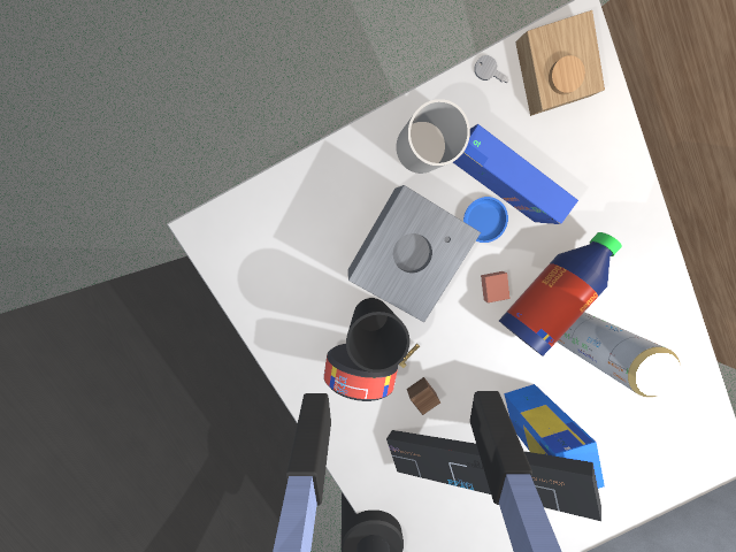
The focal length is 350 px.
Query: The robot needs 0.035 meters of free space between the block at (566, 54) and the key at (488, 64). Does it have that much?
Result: no
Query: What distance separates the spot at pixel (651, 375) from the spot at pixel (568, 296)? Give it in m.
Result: 0.104
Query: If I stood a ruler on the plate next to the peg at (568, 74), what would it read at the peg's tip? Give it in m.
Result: 0.007
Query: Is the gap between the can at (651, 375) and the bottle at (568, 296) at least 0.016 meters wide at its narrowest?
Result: no
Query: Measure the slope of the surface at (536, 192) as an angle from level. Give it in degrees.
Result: 0
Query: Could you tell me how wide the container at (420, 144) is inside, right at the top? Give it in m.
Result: 0.055
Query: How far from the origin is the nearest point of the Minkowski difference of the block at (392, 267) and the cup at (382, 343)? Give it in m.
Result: 0.007
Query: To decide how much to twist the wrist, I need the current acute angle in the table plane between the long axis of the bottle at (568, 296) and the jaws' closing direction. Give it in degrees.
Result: 49
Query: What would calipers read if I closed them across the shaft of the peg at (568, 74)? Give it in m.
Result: 0.037
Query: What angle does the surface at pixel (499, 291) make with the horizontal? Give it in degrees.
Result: 0
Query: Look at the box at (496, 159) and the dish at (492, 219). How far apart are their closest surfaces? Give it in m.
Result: 0.006
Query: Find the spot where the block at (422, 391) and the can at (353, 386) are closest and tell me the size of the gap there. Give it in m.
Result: 0.039
